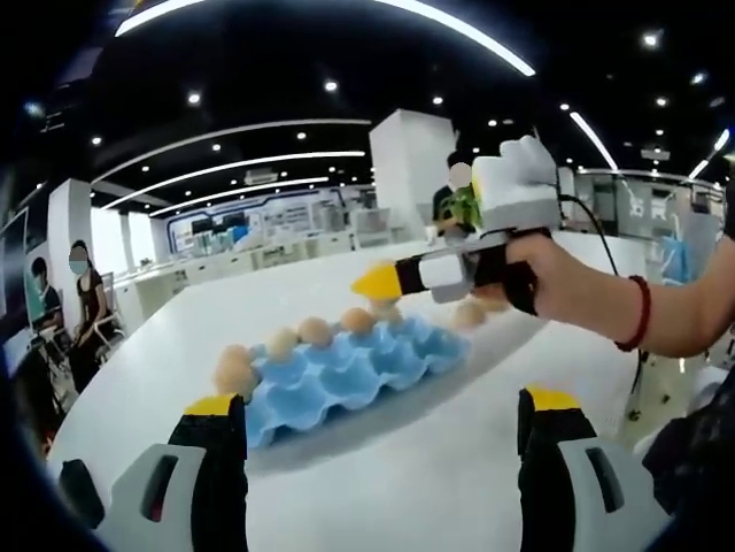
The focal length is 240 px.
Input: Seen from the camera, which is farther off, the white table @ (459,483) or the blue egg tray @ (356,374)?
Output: the blue egg tray
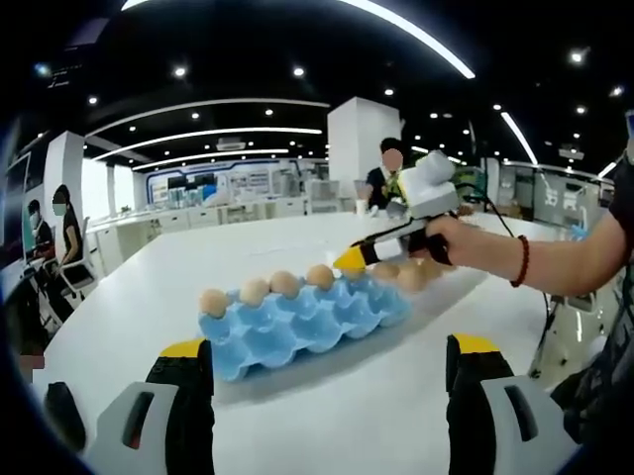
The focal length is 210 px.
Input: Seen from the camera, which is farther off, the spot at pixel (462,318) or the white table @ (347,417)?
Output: the spot at pixel (462,318)
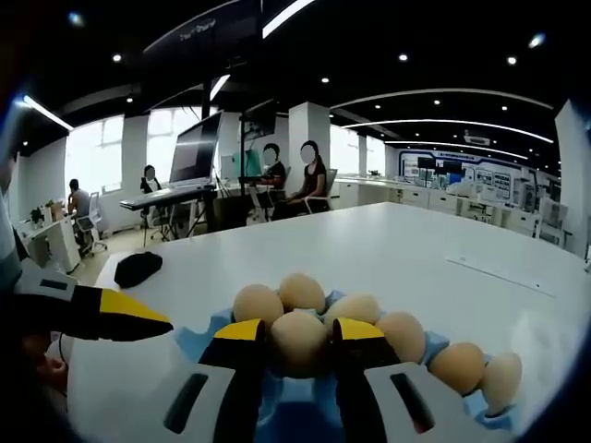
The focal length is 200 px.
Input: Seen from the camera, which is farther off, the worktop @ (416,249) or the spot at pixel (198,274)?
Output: the worktop @ (416,249)
